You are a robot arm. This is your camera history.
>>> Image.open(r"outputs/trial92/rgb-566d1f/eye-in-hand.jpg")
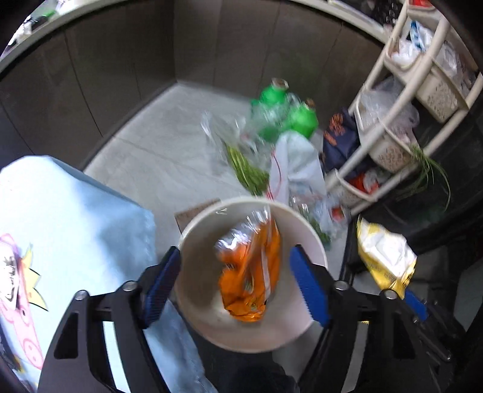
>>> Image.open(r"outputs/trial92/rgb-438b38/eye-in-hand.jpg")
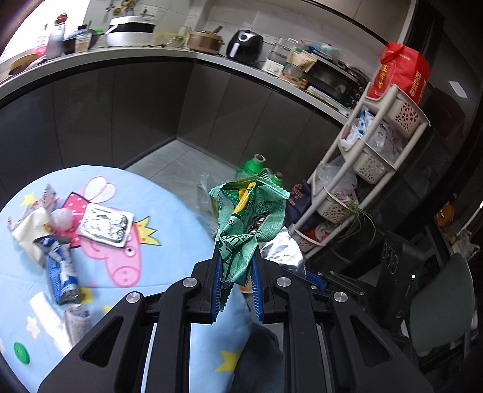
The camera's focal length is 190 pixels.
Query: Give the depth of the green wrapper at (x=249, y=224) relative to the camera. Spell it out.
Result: One hundred twenty-four millimetres
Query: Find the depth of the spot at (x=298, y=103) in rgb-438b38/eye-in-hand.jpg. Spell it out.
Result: One thousand eleven millimetres
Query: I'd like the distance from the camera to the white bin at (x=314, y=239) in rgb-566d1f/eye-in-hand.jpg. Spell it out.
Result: Two hundred thirty-one millimetres
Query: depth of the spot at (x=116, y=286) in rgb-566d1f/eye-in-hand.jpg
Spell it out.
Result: Ninety-eight millimetres
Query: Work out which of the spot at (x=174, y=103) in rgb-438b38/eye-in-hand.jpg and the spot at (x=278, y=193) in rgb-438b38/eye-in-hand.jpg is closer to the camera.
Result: The spot at (x=278, y=193) in rgb-438b38/eye-in-hand.jpg
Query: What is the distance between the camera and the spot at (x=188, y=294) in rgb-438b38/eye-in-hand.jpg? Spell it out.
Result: Seventy-two millimetres
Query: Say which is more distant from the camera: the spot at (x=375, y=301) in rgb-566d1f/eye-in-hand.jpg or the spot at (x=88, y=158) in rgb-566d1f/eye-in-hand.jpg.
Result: The spot at (x=88, y=158) in rgb-566d1f/eye-in-hand.jpg
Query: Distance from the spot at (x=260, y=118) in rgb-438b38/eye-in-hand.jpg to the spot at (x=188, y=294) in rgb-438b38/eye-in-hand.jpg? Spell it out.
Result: One thousand two hundred seventy-one millimetres
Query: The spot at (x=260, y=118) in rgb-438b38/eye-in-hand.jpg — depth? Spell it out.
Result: One thousand one hundred sixty-eight millimetres
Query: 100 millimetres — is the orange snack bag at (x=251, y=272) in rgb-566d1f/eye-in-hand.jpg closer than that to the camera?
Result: Nope
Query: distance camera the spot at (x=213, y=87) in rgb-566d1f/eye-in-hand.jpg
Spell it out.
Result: One thousand sixty-four millimetres
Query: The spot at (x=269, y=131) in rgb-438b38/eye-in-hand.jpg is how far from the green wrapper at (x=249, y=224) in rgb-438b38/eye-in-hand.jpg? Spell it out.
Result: One thousand two hundred eleven millimetres
